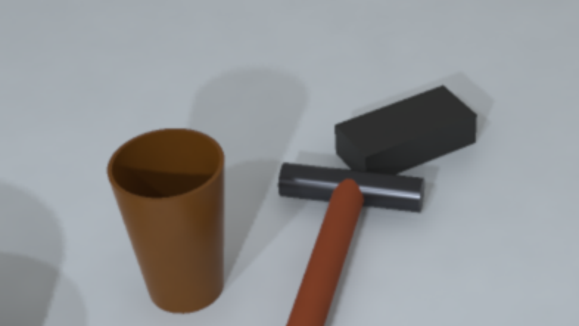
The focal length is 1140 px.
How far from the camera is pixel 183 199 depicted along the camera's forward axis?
2.393 feet

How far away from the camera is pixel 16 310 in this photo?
820 millimetres

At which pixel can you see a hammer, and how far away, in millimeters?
(307, 317), 759 millimeters

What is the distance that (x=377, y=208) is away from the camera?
34.60 inches

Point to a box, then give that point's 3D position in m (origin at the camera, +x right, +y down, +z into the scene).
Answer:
[405, 133], at (0.092, -0.023, 0.900)

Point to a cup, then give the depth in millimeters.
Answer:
(176, 224), 743 millimeters

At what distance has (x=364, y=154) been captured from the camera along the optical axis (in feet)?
2.90
